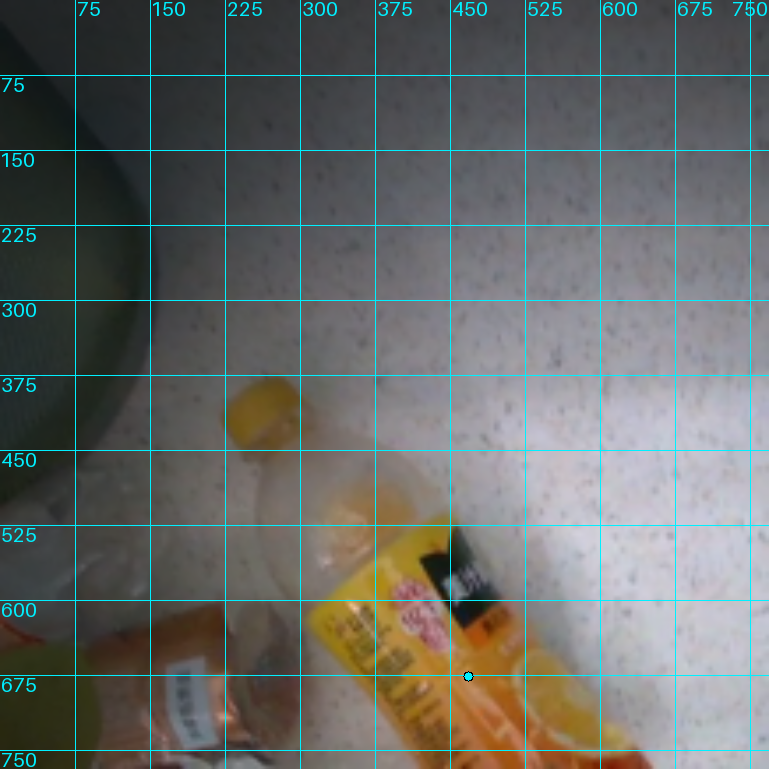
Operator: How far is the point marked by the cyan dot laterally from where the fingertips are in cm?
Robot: left: 0.9
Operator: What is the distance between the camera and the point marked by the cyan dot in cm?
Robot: 26.0
